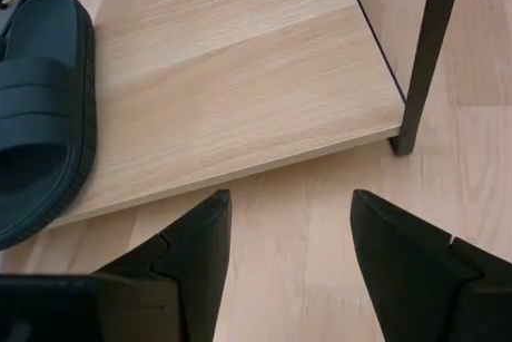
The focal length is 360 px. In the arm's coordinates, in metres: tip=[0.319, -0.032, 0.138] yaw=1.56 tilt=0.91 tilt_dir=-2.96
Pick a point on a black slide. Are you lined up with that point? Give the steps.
Black slide: at (20, 104)
Spot straight below the gripper: (321, 289)
Gap right in the picture ≈ -0.187 m
Gap up in the picture ≈ 0.111 m
Picture right, in the arm's axes = (cos(yaw), sin(yaw)) = (cos(1.56), sin(1.56)) = (0.011, 1.000)
Picture up, in the arm's axes = (-sin(yaw), cos(yaw)) = (-1.000, 0.011)
Move = gap right * picture right + gap up * picture up = -0.187 * (0.011, 1.000) + 0.111 * (-1.000, 0.011) = (-0.113, -0.186) m
New position = tip + move = (0.319, -0.032) + (-0.113, -0.186) = (0.206, -0.218) m
Distance to move = sqrt((-0.113)^2 + (-0.186)^2) = 0.218 m
Lined up (within 0.02 m)? 0.218 >= 0.02, so no
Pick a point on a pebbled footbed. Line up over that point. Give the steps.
Pebbled footbed: at (22, 181)
Spot straight below the gripper: (321, 289)
Gap right in the picture ≈ -0.196 m
Gap up in the picture ≈ 0.067 m
Picture right, in the arm's axes = (cos(yaw), sin(yaw)) = (cos(1.56), sin(1.56)) = (0.011, 1.000)
Picture up, in the arm's axes = (-sin(yaw), cos(yaw)) = (-1.000, 0.011)
Move = gap right * picture right + gap up * picture up = -0.196 * (0.011, 1.000) + 0.067 * (-1.000, 0.011) = (-0.069, -0.195) m
New position = tip + move = (0.319, -0.032) + (-0.069, -0.195) = (0.250, -0.227) m
Distance to move = sqrt((-0.069)^2 + (-0.195)^2) = 0.207 m
Lined up already (within 0.02 m)? 0.207 >= 0.02, so no
